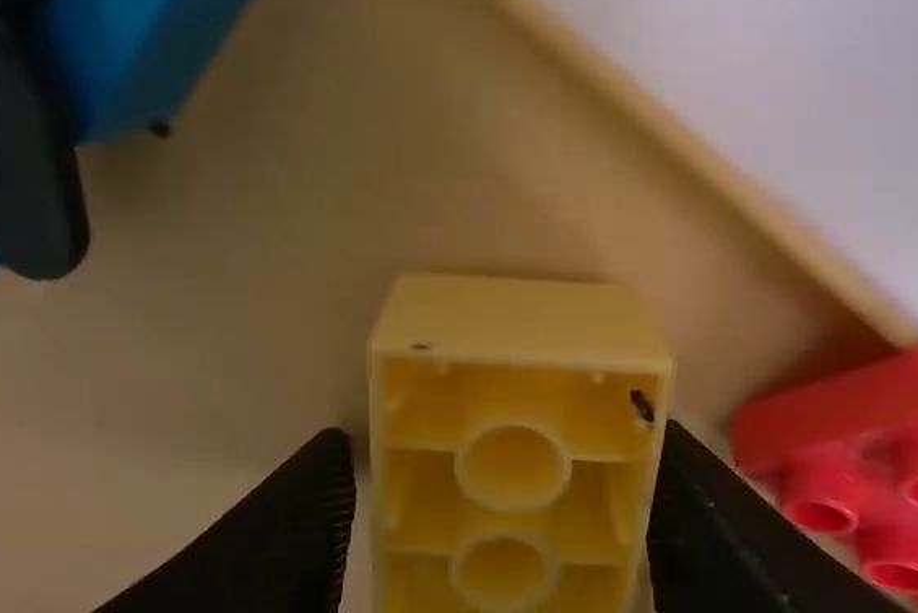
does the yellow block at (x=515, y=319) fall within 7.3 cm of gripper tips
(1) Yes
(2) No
1
